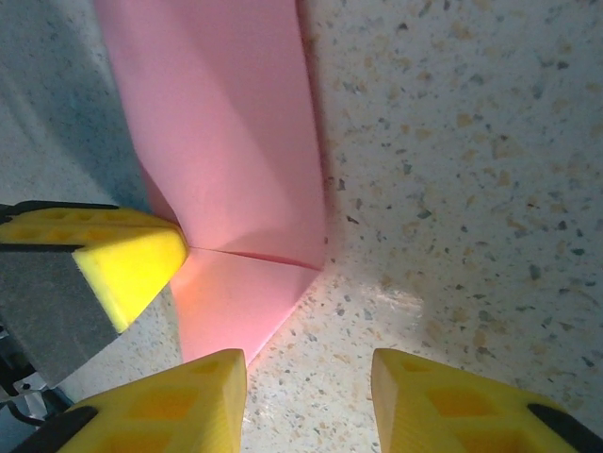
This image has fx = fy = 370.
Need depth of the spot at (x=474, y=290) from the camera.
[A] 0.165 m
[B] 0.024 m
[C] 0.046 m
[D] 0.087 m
[D]
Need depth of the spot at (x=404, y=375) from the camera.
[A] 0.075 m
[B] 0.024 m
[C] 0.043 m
[A]
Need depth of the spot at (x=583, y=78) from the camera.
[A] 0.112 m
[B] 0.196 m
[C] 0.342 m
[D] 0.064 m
[D]
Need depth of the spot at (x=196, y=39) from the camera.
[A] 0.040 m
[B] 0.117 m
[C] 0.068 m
[B]
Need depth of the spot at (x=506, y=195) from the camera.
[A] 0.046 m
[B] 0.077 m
[B]
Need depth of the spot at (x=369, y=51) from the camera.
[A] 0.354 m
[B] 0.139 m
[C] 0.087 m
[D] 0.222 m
[C]
